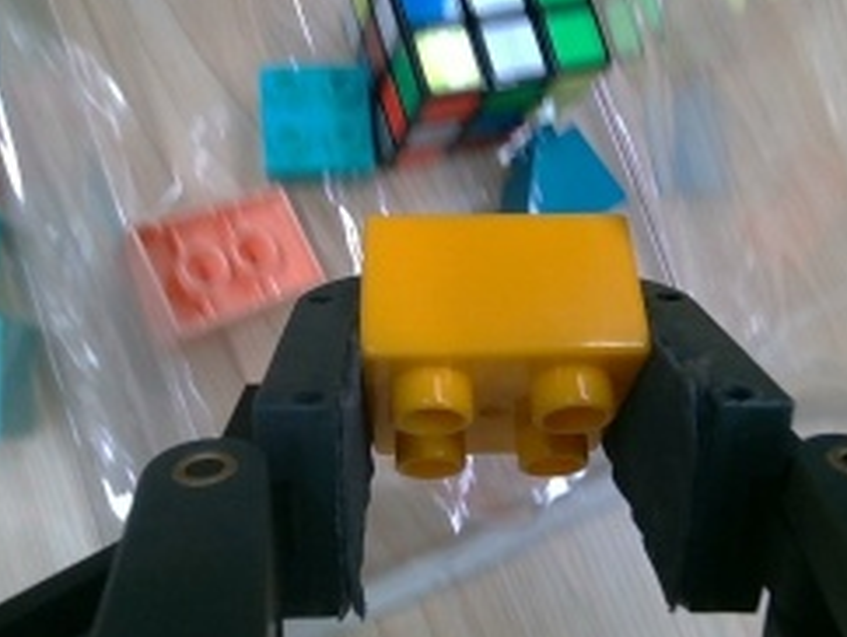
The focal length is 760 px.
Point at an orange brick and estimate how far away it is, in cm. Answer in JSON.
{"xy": [218, 267], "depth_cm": 20.5}
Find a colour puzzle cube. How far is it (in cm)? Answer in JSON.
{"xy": [481, 12], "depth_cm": 19.8}
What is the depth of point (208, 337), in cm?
22.5
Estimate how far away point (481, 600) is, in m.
0.230
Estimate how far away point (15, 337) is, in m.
0.197
